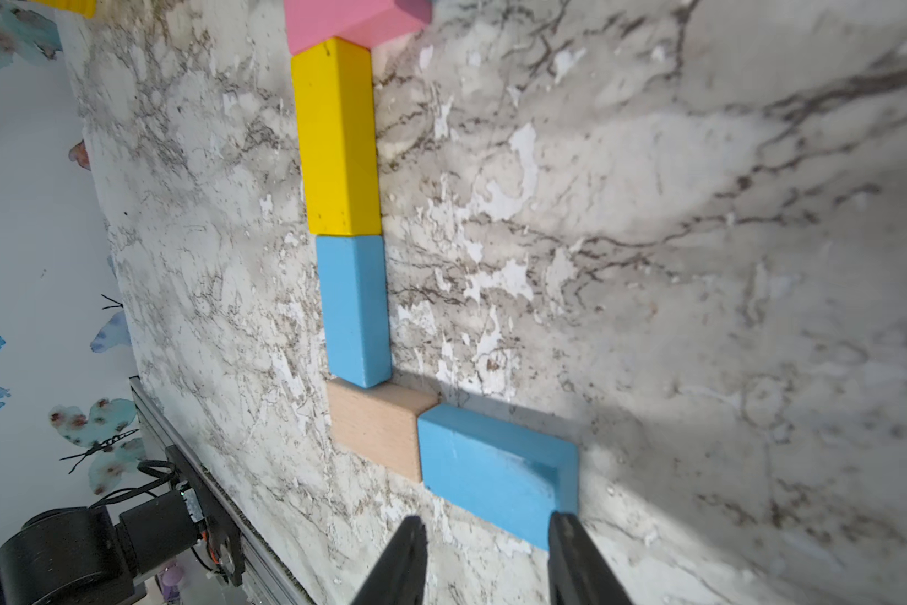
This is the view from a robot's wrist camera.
Q: I'd like to know which is nearer the camera: the spine light blue block at [496, 466] or the tan block at [375, 414]. Answer in a sentence.
A: The nearer one is the spine light blue block.
Q: I'd like to know the distance between the tan block at [375, 414] and the spine light blue block at [496, 466]. Report lengths in meters. Tell me briefly.
A: Looks like 0.060 metres.
Q: how long is the spine light blue block at [496, 466] actually, not in the image
Report lengths in meters. Answer in a sentence.
A: I'd put the spine light blue block at [496, 466] at 0.058 metres.
